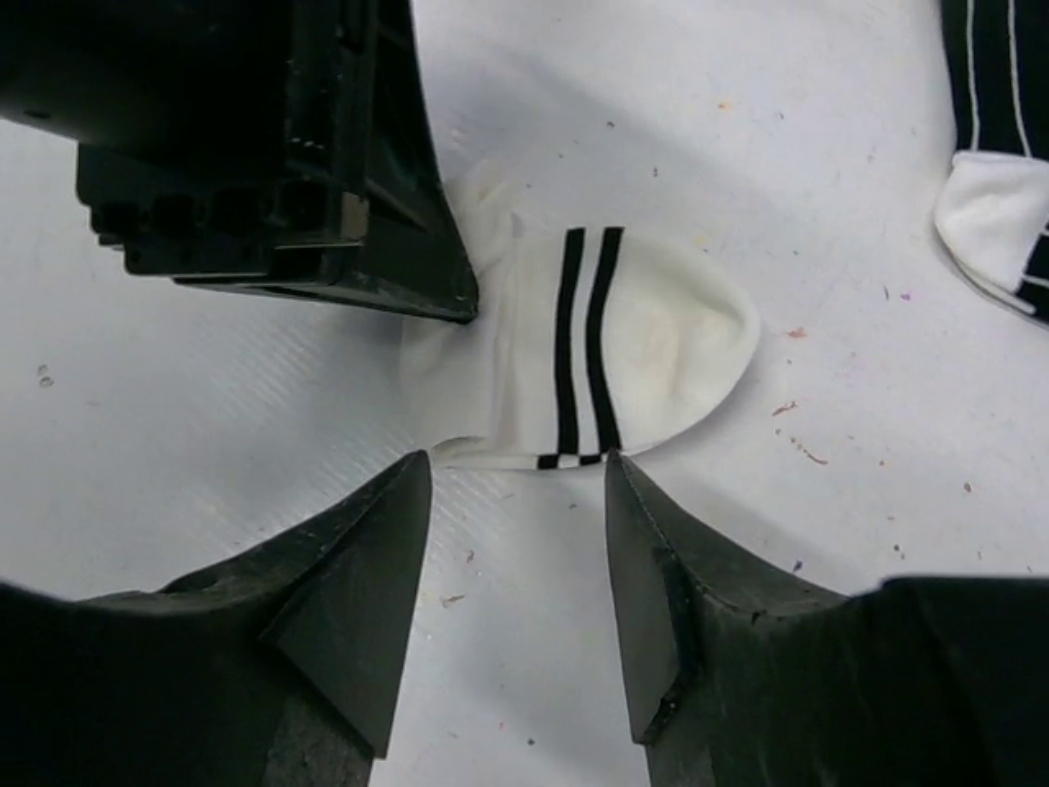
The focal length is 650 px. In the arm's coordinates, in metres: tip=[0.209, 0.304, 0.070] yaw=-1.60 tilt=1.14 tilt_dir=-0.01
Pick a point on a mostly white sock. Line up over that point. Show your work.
Mostly white sock: at (610, 336)
Where the gripper would land: (534, 497)
Error right in the image ~ 0.026 m
Error up in the image ~ 0.054 m
Image right, in the arm's axes = (cos(yaw), sin(yaw)) = (cos(-1.60), sin(-1.60)) = (-0.029, -1.000)
Image up, in the arm's axes = (-sin(yaw), cos(yaw)) = (1.000, -0.029)
Move = error right * image right + error up * image up = 0.026 * (-0.029, -1.000) + 0.054 * (1.000, -0.029) = (0.053, -0.028) m
Target = tip + move = (0.209, 0.304) + (0.053, -0.028) = (0.262, 0.276) m
Length of the move = sqrt(0.053**2 + (-0.028)**2) = 0.060 m
Lined up before the move (within 0.02 m)? 0.060 >= 0.02, so no
